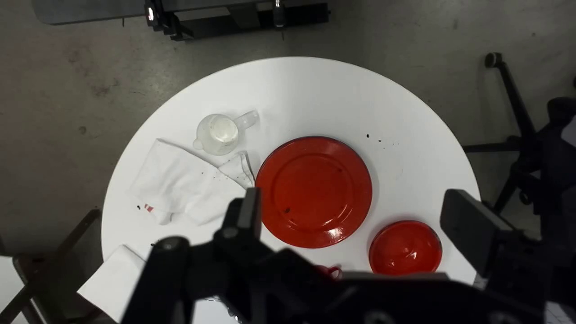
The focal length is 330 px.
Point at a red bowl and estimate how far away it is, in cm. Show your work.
Pixel: (405, 248)
Opposite edges: (370, 247), (442, 247)
Size in the image = 442 - 370 = 72 px
Physical size ~ 16.4 cm
Depth = focal length * physical size / size in the image = 330 * 16.4 / 72 = 75.2 cm
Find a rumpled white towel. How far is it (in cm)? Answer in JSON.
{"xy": [184, 180], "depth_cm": 74.9}
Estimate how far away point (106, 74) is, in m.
1.416
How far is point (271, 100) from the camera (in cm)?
70.8
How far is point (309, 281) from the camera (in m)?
0.086
